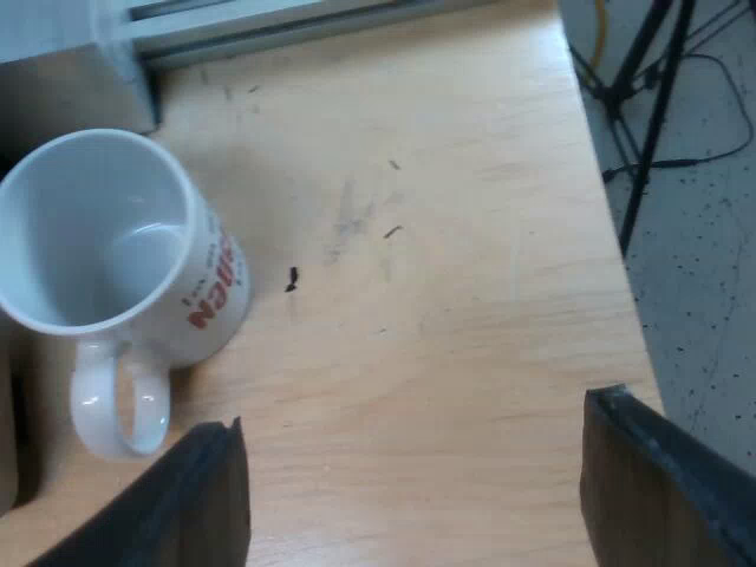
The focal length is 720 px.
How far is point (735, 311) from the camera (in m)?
1.120
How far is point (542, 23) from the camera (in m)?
0.392
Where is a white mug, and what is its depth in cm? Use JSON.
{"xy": [112, 254], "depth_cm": 35.2}
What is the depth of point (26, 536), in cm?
33.3
